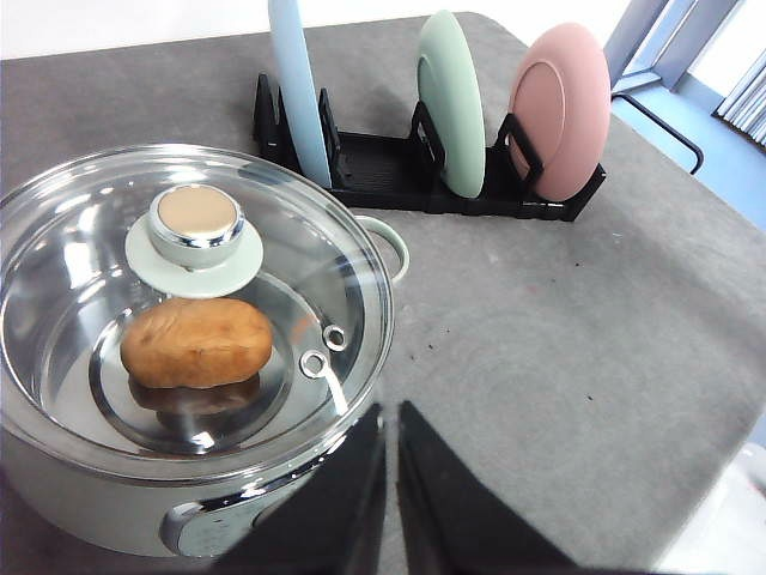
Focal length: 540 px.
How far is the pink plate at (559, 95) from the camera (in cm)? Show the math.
Real size ≈ 19.4 cm
Edge pixels: (559, 25), (559, 200)
Size in the image = 200 - 25 = 175 px
Depth = focal length · real size / size in the image = 540 · 19.4 / 175 = 59.9 cm
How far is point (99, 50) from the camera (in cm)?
66.8
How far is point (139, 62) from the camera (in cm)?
67.7
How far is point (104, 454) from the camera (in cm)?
25.6
